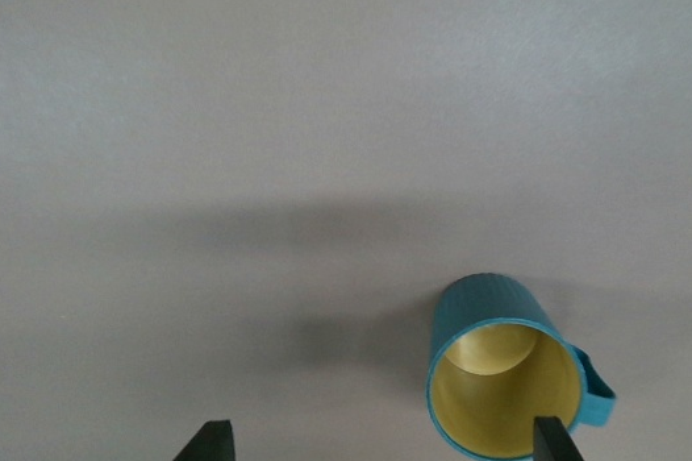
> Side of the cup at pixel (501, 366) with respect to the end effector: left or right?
right
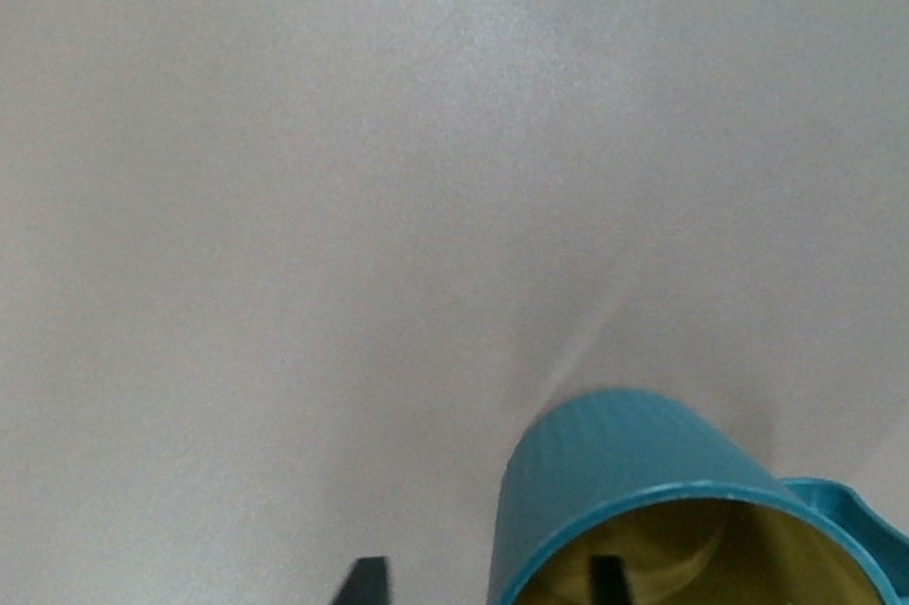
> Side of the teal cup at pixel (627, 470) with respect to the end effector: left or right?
right
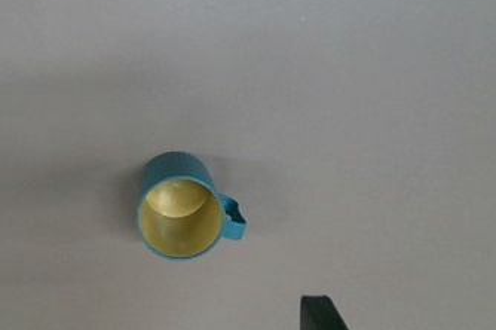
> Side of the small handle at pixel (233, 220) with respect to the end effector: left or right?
right
